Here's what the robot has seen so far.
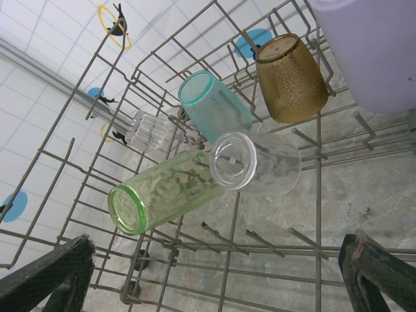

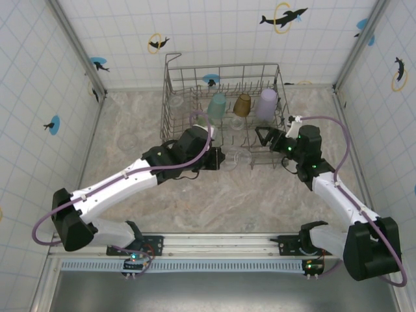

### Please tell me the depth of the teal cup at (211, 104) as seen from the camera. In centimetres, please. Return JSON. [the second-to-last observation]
{"answer_cm": 33.0}

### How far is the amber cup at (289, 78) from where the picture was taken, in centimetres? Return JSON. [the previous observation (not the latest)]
{"answer_cm": 27.8}

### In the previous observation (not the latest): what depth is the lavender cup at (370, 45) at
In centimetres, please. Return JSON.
{"answer_cm": 19.9}

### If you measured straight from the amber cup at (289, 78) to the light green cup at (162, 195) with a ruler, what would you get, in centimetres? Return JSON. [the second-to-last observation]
{"answer_cm": 19.3}

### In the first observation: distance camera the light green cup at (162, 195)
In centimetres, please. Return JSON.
{"answer_cm": 29.4}

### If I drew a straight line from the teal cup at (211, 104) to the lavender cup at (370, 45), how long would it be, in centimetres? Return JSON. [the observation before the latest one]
{"answer_cm": 18.2}

